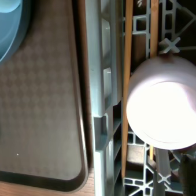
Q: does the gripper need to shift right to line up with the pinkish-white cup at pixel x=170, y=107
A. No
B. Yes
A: B
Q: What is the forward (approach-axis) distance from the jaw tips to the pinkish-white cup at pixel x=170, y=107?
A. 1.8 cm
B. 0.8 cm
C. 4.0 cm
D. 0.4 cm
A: C
